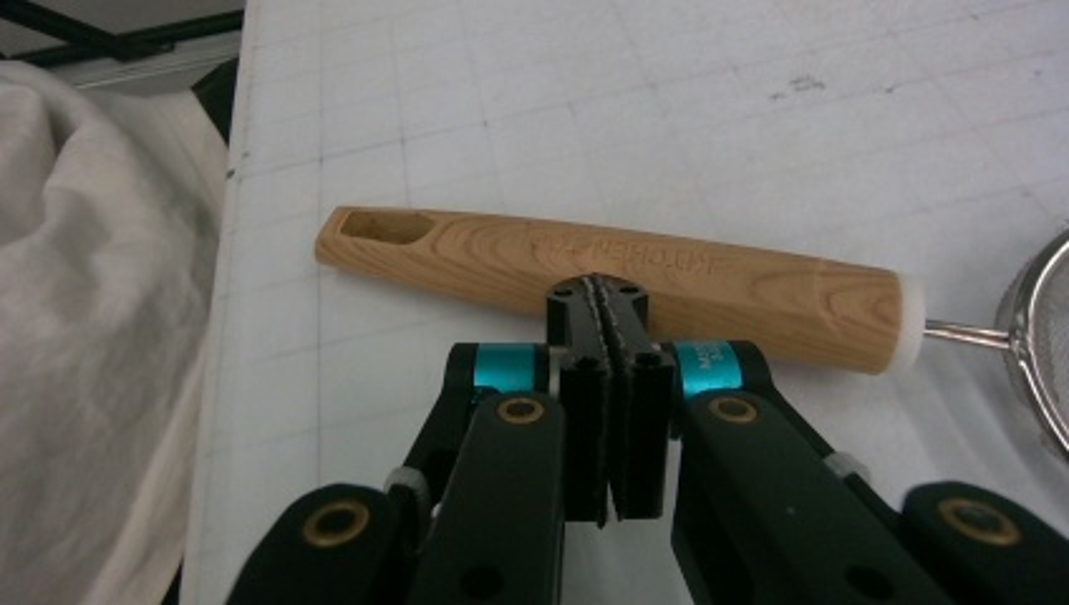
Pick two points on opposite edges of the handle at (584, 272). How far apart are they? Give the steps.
Real size ≈ 12.6 cm
Endpoints: (323, 229), (924, 329)
Size in pixels = √((924 - 323)² + (329 - 229)²) = 609 px
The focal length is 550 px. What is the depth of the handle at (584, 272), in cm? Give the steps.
Distance from the camera = focal length × real size / size in pixels = 550 × 12.6 / 609 = 11.4 cm
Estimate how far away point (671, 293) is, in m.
0.095
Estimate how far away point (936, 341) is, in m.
0.111
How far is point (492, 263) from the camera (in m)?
0.108
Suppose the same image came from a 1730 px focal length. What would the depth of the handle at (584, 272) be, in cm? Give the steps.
Distance from the camera = focal length × real size / size in pixels = 1730 × 12.6 / 609 = 35.8 cm
